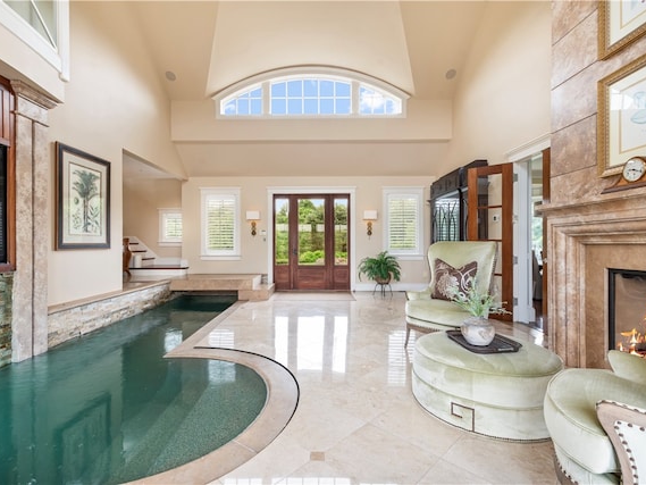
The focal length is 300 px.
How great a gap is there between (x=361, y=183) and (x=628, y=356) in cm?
569

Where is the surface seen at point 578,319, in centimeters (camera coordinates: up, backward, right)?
(-62, -247, 205)

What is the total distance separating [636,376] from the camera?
1.53 meters

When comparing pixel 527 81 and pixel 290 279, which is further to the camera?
pixel 290 279

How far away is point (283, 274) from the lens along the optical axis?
23.0ft

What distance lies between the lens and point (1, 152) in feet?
8.84

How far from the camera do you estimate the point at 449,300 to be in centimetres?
322

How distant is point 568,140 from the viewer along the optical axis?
2517mm

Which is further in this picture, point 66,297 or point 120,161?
point 120,161

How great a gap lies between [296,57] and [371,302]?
4.97 meters

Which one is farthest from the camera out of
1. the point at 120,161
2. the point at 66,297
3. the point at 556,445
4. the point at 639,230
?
the point at 120,161

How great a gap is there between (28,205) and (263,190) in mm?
4420

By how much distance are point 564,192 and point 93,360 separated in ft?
15.2

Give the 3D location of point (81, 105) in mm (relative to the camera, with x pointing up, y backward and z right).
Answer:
(1808, -3749, -3191)

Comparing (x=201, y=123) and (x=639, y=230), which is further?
(x=201, y=123)

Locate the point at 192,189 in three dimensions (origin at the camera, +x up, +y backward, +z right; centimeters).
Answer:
(127, -689, -313)

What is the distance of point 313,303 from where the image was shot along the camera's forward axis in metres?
5.48

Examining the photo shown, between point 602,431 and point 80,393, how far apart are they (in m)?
3.17

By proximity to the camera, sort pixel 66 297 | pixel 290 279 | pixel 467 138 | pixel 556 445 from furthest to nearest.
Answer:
pixel 290 279, pixel 467 138, pixel 66 297, pixel 556 445

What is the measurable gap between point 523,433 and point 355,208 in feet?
18.2

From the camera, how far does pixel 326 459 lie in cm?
154

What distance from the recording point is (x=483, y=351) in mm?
1954

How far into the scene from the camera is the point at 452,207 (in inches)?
218
